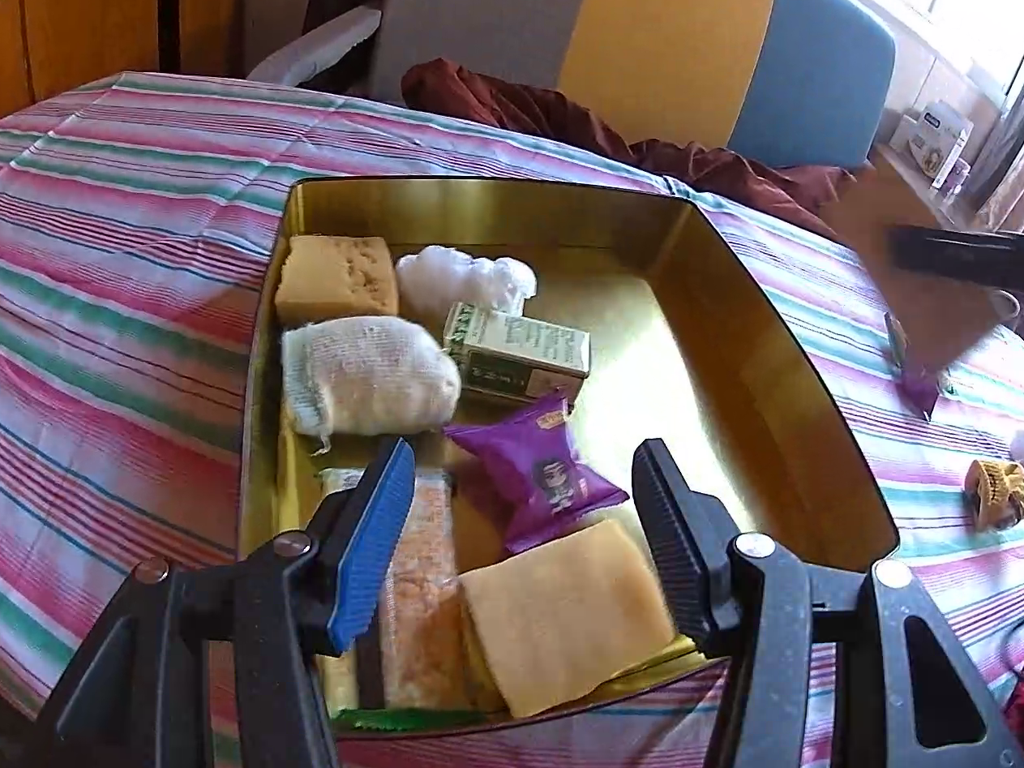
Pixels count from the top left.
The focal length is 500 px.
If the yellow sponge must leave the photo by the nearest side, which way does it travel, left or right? left
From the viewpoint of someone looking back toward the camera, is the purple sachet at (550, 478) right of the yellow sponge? no
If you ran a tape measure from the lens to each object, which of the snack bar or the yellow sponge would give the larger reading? the yellow sponge
